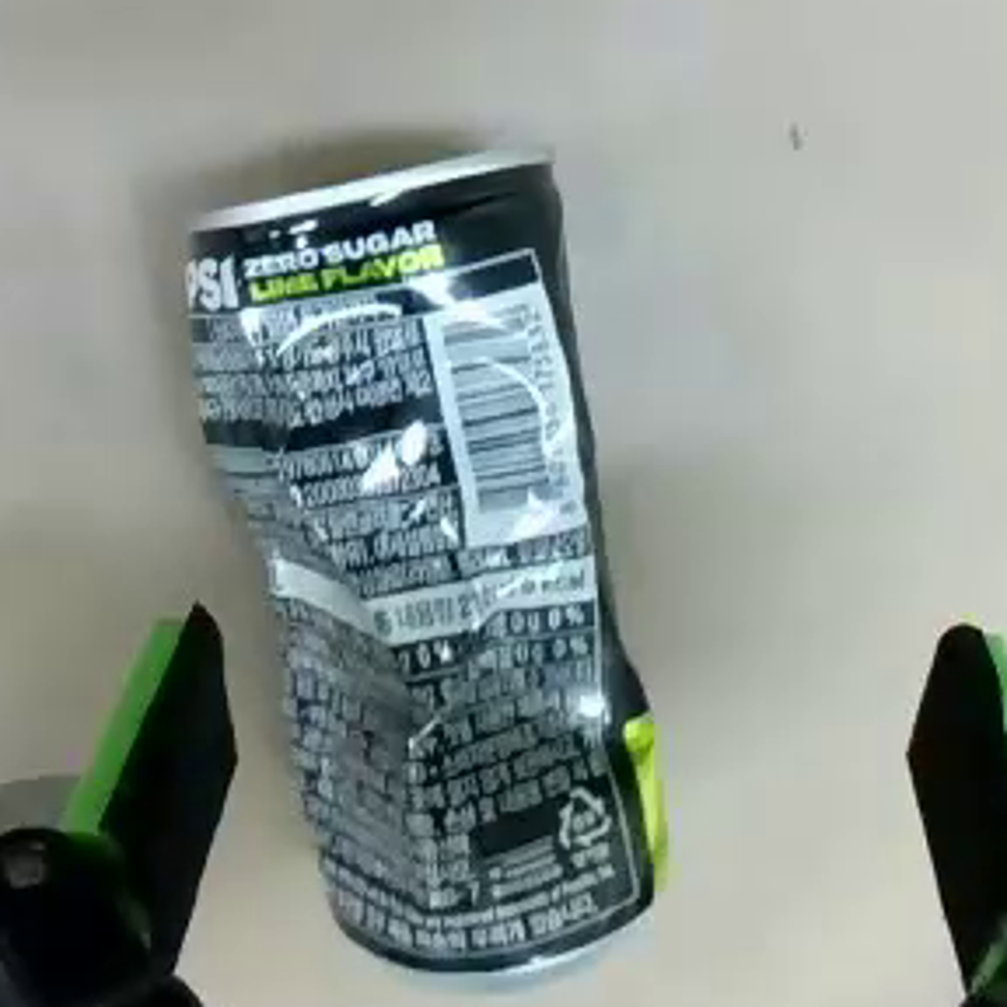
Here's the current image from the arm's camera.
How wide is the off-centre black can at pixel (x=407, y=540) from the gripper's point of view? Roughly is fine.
I'd estimate 5 centimeters.
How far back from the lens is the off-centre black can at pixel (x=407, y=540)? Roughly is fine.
It's roughly 16 centimeters from the lens.
